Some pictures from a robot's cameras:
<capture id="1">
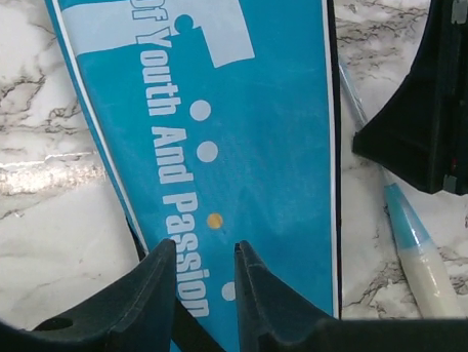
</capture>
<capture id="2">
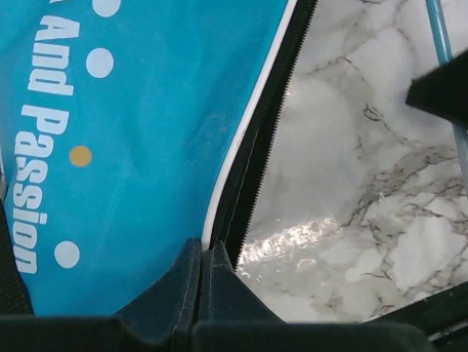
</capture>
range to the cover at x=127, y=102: 16.1 centimetres
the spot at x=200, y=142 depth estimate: 15.4 centimetres
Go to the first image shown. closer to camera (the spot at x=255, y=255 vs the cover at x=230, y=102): the spot at x=255, y=255
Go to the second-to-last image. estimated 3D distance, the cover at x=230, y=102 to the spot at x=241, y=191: 5.0 centimetres
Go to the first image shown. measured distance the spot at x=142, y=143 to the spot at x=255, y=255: 11.8 centimetres
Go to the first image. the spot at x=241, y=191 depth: 22.0 centimetres
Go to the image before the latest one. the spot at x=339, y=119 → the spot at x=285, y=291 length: 16.4 centimetres
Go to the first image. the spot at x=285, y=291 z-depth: 9.6 centimetres
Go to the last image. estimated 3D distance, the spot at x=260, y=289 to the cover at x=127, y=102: 13.1 centimetres
